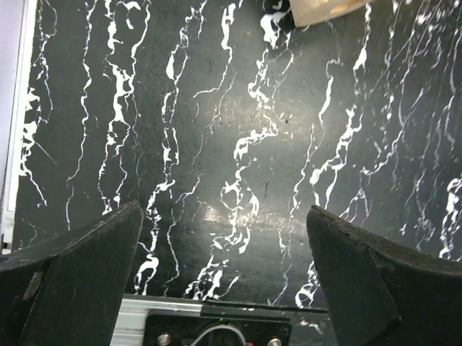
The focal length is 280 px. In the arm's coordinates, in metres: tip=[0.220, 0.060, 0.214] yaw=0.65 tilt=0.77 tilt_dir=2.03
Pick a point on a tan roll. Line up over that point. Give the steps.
Tan roll: at (308, 12)
Where the gripper would land: (196, 172)
Error right in the picture ≈ 0.111 m
Error up in the picture ≈ 0.168 m
Picture right, in the arm's axes = (cos(yaw), sin(yaw)) = (cos(0.65), sin(0.65)) = (0.796, 0.605)
Picture up, in the arm's axes = (-sin(yaw), cos(yaw)) = (-0.605, 0.796)
Move = error right × picture right + error up × picture up = 0.111 × (0.796, 0.605) + 0.168 × (-0.605, 0.796) = (-0.013, 0.201) m
New position = tip + move = (0.220, 0.060) + (-0.013, 0.201) = (0.207, 0.261) m
Length of the move = √((-0.013)² + 0.201²) = 0.201 m
Lined up to begin with (within 0.02 m)? 0.201 ≥ 0.02, so no
